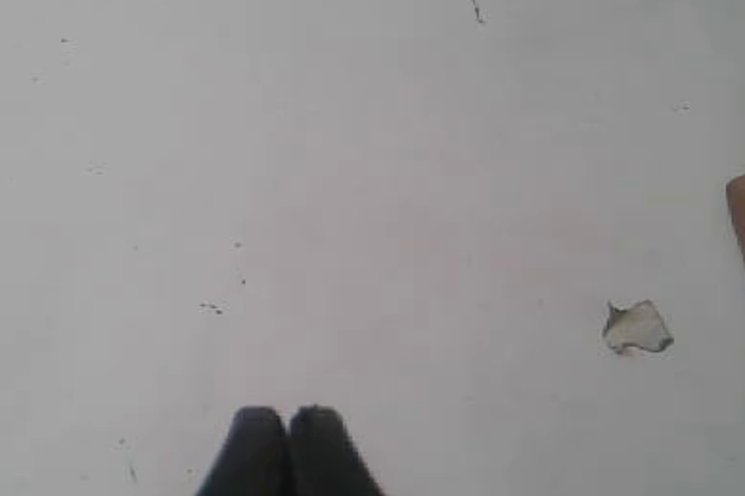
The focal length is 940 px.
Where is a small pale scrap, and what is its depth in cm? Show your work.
Position in the image: (634, 326)
Edges: (603, 329), (664, 325)
Span in pixels = √((664 - 603)² + (329 - 325)²) = 61 px
Actual span ≈ 1.9 cm
Distance from the camera = focal length · actual span / span in pixels = 940 · 1.9 / 61 = 29.3 cm
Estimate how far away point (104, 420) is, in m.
0.290
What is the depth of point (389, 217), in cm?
35.1
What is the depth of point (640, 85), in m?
0.399
